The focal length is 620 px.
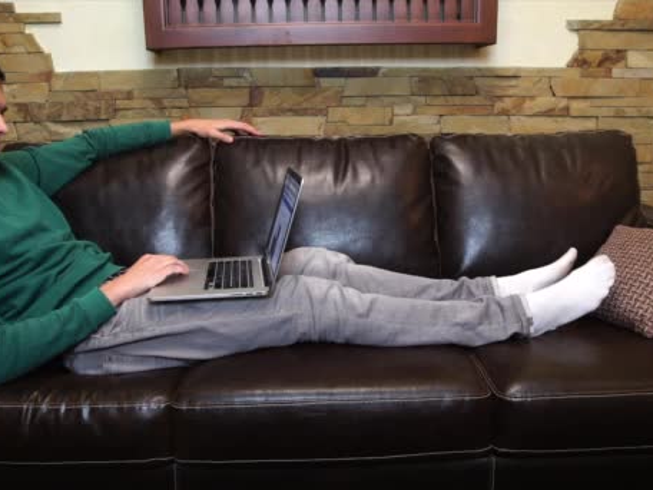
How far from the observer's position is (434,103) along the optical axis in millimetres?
2303

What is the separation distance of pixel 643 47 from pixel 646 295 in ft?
4.12

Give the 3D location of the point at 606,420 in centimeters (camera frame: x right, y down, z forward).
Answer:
(54, 34, 119)

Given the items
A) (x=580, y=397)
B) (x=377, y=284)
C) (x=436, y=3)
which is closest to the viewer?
(x=580, y=397)

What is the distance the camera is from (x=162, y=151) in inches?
69.5

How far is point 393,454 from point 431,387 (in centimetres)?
15

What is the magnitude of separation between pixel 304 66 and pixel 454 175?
0.81 meters

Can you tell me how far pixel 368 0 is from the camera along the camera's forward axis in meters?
2.09

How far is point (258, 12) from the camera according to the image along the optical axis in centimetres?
210

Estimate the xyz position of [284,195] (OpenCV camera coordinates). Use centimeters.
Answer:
(-11, -13, 158)

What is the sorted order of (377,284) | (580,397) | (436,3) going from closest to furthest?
1. (580,397)
2. (377,284)
3. (436,3)

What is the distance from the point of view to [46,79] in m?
2.24

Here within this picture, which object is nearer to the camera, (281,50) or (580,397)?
(580,397)

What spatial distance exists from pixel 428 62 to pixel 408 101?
158 mm

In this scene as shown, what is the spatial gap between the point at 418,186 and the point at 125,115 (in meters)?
1.16

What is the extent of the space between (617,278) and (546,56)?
112cm

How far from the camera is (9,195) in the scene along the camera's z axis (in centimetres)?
142

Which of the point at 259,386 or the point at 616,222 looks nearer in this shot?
the point at 259,386

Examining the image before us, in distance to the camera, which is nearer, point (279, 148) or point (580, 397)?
point (580, 397)

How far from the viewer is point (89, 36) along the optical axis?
88.1 inches

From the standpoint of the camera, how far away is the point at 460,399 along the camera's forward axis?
3.92 ft

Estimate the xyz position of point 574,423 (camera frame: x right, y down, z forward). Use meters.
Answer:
(0.48, 0.34, 1.19)

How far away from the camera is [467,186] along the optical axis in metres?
1.76
